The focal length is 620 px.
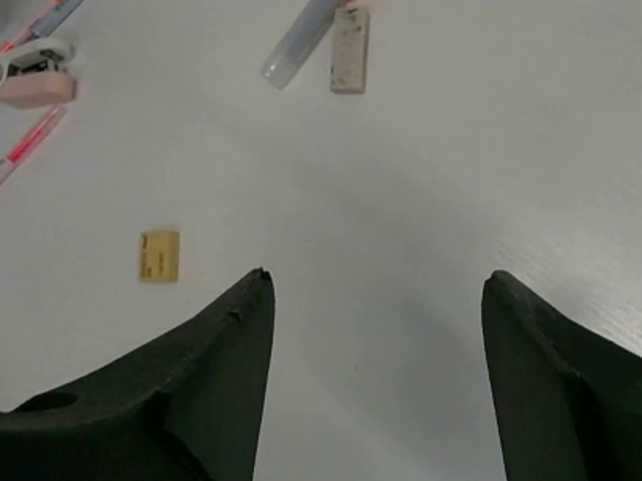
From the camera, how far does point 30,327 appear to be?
0.45 metres

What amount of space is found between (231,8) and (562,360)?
38.9 centimetres

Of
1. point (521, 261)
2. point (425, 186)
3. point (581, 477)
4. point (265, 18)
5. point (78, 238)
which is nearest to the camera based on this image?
point (581, 477)

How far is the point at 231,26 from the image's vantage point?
0.42m

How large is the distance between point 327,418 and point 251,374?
255 mm

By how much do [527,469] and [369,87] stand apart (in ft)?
1.00

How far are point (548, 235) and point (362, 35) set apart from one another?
0.17m

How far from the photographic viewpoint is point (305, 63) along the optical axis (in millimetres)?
398

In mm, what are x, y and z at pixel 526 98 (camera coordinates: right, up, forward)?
(119, 82, 345)

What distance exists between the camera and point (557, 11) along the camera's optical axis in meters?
0.34

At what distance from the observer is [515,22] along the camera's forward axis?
352mm

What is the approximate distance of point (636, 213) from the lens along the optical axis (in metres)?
0.32

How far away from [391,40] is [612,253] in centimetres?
18.4

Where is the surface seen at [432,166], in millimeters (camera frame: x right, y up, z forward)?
(66, 44, 361)

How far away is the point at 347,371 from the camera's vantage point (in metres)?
0.37

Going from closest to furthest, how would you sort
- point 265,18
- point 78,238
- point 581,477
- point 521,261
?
point 581,477, point 521,261, point 265,18, point 78,238

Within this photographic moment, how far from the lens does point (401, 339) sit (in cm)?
35.7

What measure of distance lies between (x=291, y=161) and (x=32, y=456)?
0.35m

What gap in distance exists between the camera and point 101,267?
1.428 feet

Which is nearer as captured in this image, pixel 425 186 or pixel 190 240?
pixel 425 186

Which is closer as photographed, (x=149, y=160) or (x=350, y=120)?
(x=350, y=120)

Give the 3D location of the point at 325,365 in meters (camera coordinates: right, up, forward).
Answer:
(0.004, -0.072, 0.372)
